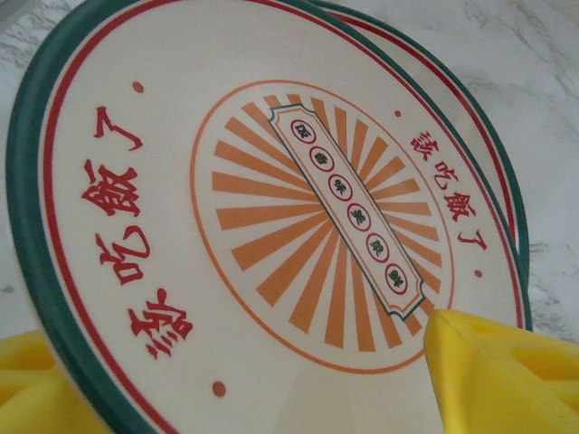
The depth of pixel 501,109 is 0.217 m.
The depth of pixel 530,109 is 0.222 m.
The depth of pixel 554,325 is 0.190 m.
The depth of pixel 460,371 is 0.077 m.
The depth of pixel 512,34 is 0.234 m.
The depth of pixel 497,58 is 0.226 m.
